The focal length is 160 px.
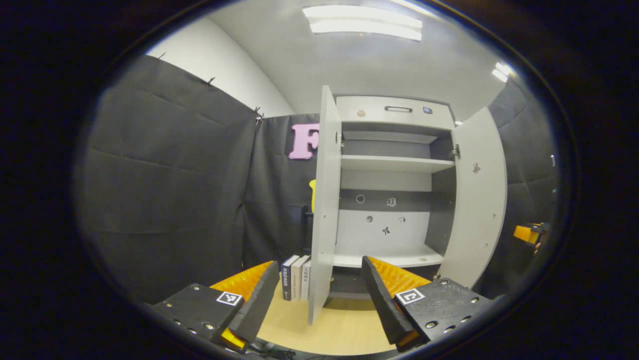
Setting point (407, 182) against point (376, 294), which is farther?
point (407, 182)

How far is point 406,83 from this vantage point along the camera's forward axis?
151.5 centimetres

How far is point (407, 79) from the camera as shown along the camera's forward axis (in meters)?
1.436

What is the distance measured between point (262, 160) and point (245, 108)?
641mm

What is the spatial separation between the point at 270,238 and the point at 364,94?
108.3cm

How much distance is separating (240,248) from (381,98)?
1.329m

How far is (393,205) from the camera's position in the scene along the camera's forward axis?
0.699m

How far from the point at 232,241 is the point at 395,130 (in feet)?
4.135

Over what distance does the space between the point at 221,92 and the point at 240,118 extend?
34.0 cm

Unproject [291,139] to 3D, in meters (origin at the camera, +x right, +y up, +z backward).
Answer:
(-0.203, 0.365, -1.118)

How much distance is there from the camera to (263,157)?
1114 millimetres

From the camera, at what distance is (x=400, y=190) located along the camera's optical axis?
69.9cm

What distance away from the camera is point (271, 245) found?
1.005 m

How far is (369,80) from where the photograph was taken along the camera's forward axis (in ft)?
5.412

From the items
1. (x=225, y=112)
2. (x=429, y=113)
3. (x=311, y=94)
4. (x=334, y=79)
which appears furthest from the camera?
(x=311, y=94)

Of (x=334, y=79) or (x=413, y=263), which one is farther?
(x=334, y=79)

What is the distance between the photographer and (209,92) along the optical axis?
2.694ft

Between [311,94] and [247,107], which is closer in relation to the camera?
[247,107]

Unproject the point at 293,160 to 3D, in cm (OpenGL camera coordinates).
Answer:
(-17.7, 18.0, -108.2)

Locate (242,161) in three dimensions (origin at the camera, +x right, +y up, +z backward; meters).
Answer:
(-0.587, 0.192, -1.123)

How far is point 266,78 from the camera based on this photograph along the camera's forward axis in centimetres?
178.9

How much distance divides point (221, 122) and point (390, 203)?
1.286 meters

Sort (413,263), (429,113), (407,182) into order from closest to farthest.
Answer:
(429,113), (413,263), (407,182)
